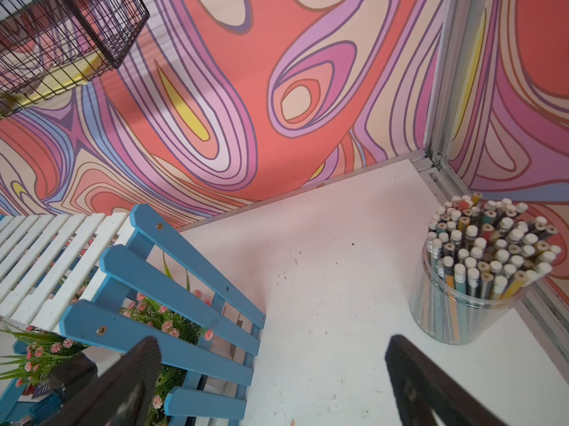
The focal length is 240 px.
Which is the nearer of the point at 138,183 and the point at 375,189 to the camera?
the point at 375,189

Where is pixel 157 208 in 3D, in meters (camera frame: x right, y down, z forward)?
(-0.327, -0.012, 0.599)

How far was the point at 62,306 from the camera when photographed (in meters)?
0.183

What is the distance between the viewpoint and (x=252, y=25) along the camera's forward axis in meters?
0.367

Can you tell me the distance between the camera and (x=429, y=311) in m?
0.294

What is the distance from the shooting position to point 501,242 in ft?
0.653

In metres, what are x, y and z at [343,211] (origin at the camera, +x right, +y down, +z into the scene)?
(0.120, -0.004, 0.497)

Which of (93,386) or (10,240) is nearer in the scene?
(93,386)

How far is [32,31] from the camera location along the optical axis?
1.109 ft

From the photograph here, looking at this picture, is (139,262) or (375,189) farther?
(375,189)

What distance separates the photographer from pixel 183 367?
0.761 feet

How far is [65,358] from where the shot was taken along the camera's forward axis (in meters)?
0.307

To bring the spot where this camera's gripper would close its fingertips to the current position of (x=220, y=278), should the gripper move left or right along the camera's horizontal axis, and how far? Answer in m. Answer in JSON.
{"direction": "left", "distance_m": 0.074}

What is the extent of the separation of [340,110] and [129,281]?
1.455ft

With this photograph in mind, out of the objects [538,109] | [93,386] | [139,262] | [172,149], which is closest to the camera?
[93,386]

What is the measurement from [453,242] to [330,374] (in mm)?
242

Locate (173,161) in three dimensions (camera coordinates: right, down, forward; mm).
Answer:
(-246, -106, 517)

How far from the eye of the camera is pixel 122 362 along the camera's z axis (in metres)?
0.076

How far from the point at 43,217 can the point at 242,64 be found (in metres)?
0.350

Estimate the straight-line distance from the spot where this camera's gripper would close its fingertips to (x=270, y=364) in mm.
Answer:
323

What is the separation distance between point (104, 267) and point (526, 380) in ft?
1.460

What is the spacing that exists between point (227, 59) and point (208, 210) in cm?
34.1

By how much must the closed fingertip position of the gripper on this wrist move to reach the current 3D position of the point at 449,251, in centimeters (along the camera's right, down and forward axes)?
(14.3, -2.0, 11.4)

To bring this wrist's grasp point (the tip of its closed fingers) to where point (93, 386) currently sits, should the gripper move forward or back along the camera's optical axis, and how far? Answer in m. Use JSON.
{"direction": "back", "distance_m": 0.029}

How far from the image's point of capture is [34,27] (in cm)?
33.6

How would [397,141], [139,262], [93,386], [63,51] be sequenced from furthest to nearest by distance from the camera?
1. [397,141]
2. [63,51]
3. [139,262]
4. [93,386]

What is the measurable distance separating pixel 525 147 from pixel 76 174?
2.634 feet
